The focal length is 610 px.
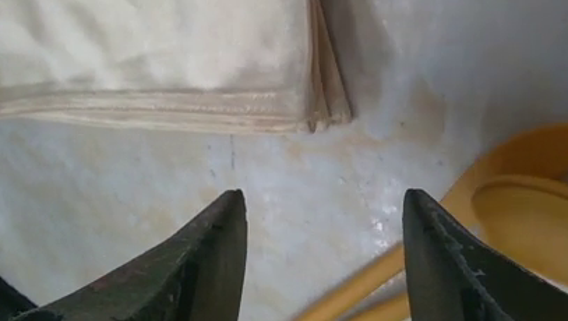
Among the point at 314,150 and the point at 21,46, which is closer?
the point at 314,150

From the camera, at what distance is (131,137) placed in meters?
0.261

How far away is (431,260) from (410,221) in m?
0.028

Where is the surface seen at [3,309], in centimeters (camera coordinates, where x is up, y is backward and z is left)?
(-12.1, -52.9, 23.0)

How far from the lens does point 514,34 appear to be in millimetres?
125

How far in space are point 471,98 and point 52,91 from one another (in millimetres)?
208

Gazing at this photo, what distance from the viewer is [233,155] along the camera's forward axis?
219 mm

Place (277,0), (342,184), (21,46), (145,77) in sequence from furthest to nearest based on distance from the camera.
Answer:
1. (21,46)
2. (145,77)
3. (342,184)
4. (277,0)

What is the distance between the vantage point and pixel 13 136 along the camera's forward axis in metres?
0.347

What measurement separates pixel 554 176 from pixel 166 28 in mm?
134

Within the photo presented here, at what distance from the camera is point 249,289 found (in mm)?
261

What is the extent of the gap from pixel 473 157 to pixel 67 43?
0.587 ft

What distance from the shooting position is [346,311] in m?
0.219

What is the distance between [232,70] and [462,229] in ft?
0.339

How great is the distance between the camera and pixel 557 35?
119mm

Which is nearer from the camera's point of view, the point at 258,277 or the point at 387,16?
the point at 387,16

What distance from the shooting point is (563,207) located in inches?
4.99

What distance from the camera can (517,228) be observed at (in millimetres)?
136

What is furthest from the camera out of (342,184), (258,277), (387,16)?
(258,277)

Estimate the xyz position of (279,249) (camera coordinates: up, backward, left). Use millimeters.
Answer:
(-33, -229, 1)

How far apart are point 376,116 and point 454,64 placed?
3.1cm

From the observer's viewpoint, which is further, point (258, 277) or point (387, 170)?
point (258, 277)

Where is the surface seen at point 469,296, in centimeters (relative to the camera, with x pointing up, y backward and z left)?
(-1.9, -8.3, -2.6)
